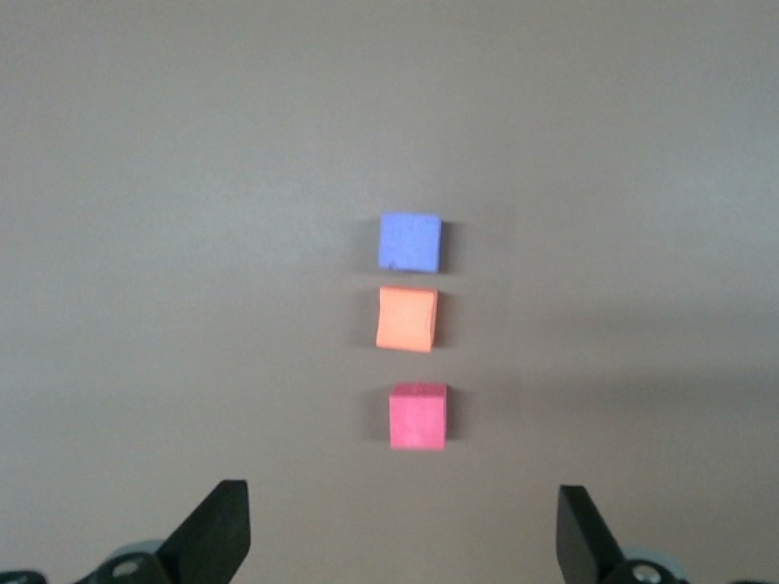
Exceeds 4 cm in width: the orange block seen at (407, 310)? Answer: Yes
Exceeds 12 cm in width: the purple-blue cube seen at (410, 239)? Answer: No
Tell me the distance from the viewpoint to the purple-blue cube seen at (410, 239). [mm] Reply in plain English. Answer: In this image, the depth of the purple-blue cube seen at (410, 239) is roughly 553 mm.
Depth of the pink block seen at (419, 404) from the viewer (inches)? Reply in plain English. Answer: The camera sees the pink block seen at (419, 404) at a depth of 22.5 in.
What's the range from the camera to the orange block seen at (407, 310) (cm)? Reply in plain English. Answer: The range from the camera to the orange block seen at (407, 310) is 55.8 cm.
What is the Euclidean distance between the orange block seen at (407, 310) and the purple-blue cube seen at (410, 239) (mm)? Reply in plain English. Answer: Measured point to point, the orange block seen at (407, 310) and the purple-blue cube seen at (410, 239) are 74 mm apart.
